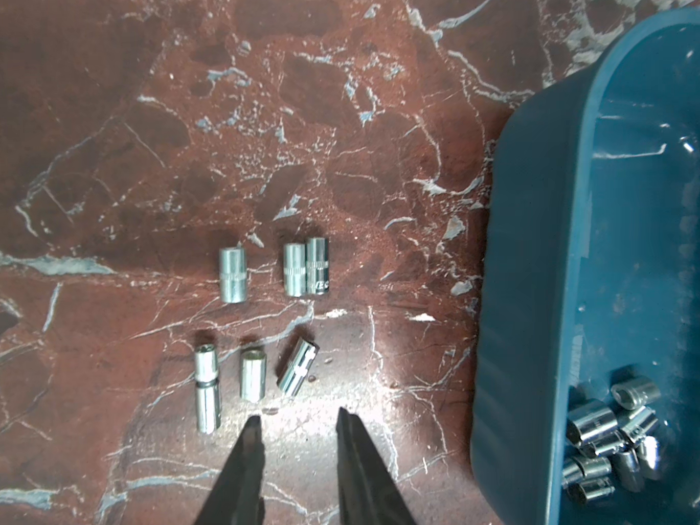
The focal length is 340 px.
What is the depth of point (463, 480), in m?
0.20
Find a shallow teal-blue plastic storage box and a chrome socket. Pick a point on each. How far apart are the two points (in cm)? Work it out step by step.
Shallow teal-blue plastic storage box: pixel (641, 230), depth ≈ 20.6 cm
Chrome socket: pixel (304, 354), depth ≈ 16.9 cm
Difference in the image plane ≈ 21.1 cm
Depth difference = 20.6 - 16.9 = 3.7 cm
Total distance = sqrt(difference in the image plane^2 + depth difference^2) = sqrt(21.1^2 + 3.7^2) = 21.4 cm
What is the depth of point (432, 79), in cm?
18.4
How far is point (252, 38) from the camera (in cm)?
16.7
